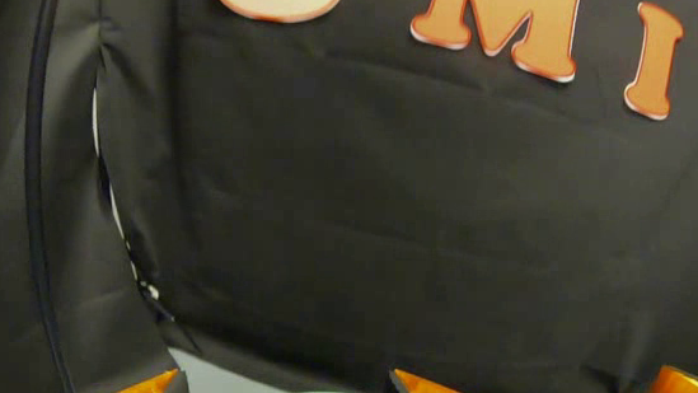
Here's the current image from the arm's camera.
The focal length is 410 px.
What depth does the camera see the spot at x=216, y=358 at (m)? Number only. 1.090
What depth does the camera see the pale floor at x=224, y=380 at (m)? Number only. 1.044
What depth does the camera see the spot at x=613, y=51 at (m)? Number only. 0.635
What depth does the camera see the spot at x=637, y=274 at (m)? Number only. 0.812
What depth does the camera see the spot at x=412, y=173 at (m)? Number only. 0.793
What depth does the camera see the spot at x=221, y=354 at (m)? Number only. 1.082
